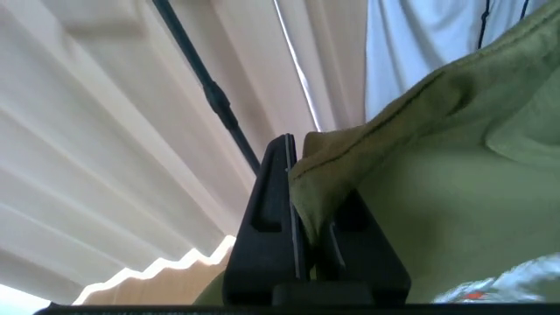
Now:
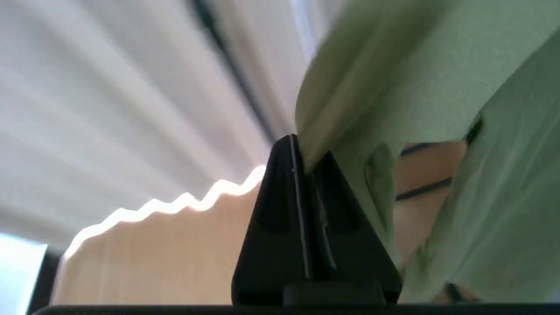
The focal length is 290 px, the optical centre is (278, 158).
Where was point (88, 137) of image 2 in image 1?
[108, 194]
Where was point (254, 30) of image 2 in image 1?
[263, 102]
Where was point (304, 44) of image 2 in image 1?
[309, 115]
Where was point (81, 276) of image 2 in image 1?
out of view
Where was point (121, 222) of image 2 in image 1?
[129, 278]
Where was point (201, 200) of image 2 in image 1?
[210, 256]
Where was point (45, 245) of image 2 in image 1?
[53, 296]
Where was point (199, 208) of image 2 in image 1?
[208, 263]
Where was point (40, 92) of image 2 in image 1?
[71, 154]
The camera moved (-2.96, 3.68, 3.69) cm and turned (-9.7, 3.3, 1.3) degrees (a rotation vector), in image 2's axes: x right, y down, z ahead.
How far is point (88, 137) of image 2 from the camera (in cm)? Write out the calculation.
Same point in image 1: (108, 194)
Lens distortion: small
Corrected for the turn = (108, 194) rotated by (9.7, -3.3, -1.3) degrees = (87, 149)
Disparity in y = 149 - 137 = 12 px
Pixels from centre = 149 - 158 = -9 px
Depth = (focal length * move down - pixels from centre * move ahead) / disparity = (290 * 3.68 - (-9) * 3.69) / 12 = (1067.2 - (-33.21)) / 12 = 1100.41 / 12 = 91.7 cm
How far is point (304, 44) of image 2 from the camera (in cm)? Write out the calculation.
Same point in image 1: (309, 115)
Lens distortion: small
Corrected for the turn = (309, 115) rotated by (9.7, -3.3, -1.3) degrees = (291, 63)
Disparity in y = 63 - 44 = 19 px
Pixels from centre = 63 - 158 = -95 px
Depth = (focal length * move down - pixels from centre * move ahead) / disparity = (290 * 3.68 - (-95) * 3.69) / 19 = (1067.2 - (-350.55)) / 19 = 1417.75 / 19 = 74.6 cm
